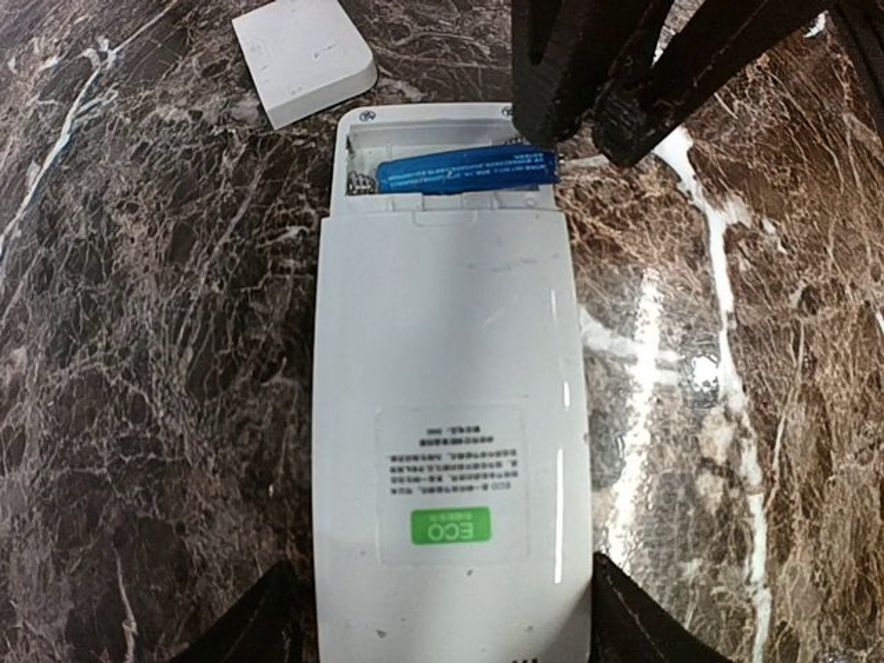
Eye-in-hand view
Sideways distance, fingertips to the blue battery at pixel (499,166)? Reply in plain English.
For the fingers to line up with the blue battery at pixel (499,166), the hand should shift 1.2 cm to the right.
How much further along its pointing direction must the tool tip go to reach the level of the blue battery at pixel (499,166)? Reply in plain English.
Counting only the direction the gripper points, the blue battery at pixel (499,166) is ahead of the jaw tips by 4.3 cm.
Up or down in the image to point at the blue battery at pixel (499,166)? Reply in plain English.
From the wrist cam's viewpoint, getting the tool on the blue battery at pixel (499,166) means going up.
